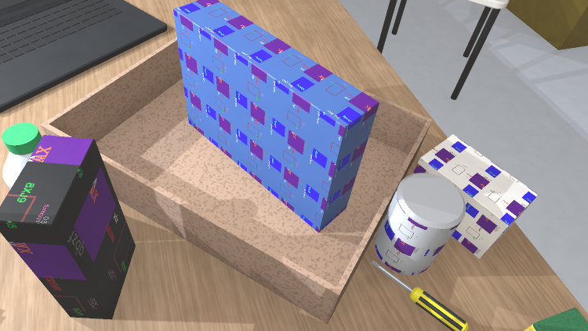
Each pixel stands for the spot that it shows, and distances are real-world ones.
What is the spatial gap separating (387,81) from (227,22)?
1.190ft

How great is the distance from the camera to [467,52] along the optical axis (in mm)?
2067

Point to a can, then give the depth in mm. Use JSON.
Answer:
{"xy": [419, 223], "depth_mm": 418}

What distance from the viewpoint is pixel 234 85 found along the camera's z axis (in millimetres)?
482

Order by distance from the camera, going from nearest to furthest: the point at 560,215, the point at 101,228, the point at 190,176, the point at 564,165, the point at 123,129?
the point at 101,228 → the point at 190,176 → the point at 123,129 → the point at 560,215 → the point at 564,165

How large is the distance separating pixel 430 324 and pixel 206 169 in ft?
1.121

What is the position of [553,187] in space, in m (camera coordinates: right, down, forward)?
(0.978, 0.085, 1.551)

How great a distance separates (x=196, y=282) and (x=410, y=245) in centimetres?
24.1

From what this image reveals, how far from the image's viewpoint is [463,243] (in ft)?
1.734

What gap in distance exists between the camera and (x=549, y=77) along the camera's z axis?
2.042 m

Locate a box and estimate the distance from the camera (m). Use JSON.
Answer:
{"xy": [479, 191], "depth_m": 0.490}

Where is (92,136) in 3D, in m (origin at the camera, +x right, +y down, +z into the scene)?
(-0.276, -0.039, 0.576)

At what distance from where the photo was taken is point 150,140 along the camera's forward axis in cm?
59.8

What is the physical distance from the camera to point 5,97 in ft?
2.020

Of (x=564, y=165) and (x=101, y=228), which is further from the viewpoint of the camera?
(x=564, y=165)

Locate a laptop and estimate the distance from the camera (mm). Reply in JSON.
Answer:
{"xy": [35, 31], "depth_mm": 726}

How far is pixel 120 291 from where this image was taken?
0.451 meters

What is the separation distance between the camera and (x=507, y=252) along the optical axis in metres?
0.531

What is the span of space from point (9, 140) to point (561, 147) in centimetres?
190.5

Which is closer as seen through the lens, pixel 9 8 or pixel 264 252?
pixel 264 252
